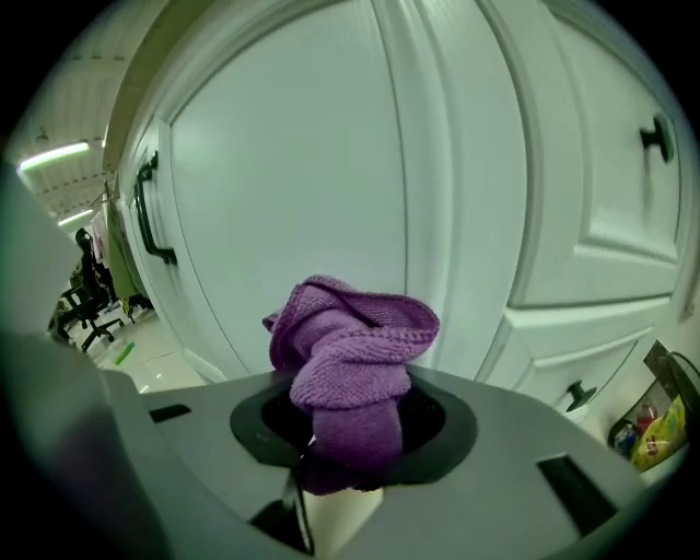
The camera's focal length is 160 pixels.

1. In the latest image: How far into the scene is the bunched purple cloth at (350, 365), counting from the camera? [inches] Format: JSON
{"answer_in": 2.4}
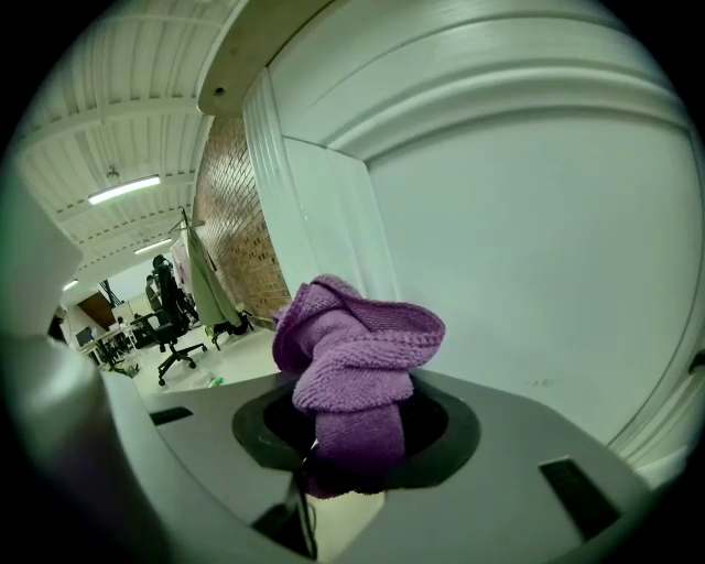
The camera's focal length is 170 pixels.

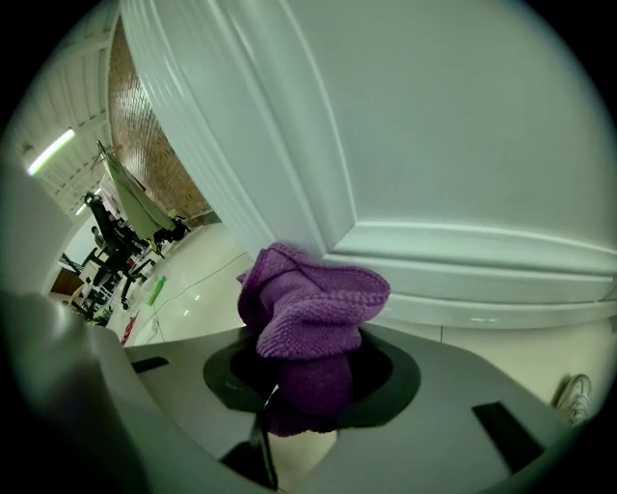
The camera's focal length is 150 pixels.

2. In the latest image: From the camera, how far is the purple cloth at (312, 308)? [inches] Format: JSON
{"answer_in": 2.3}
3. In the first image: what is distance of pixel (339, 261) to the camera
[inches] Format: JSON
{"answer_in": 3.1}
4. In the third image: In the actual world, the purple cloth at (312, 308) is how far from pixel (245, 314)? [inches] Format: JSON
{"answer_in": 2.2}
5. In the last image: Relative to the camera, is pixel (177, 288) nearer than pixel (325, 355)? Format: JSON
{"answer": false}
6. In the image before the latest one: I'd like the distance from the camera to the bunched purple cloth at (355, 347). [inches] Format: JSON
{"answer_in": 2.5}
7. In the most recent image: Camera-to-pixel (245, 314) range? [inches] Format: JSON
{"answer_in": 3.5}
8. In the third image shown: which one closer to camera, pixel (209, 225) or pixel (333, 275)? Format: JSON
{"answer": "pixel (333, 275)"}
